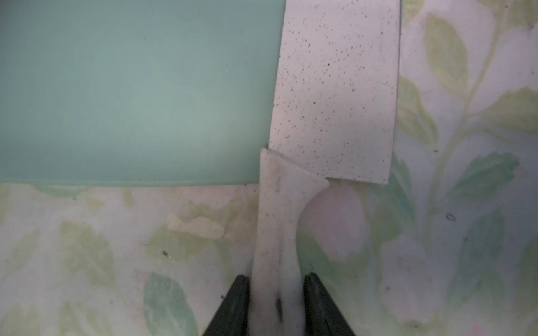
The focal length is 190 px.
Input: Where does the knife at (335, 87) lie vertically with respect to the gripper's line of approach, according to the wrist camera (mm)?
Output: up 79 mm
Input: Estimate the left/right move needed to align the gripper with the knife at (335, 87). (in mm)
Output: right 37 mm
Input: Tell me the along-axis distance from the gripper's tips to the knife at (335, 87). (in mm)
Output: approx. 51 mm
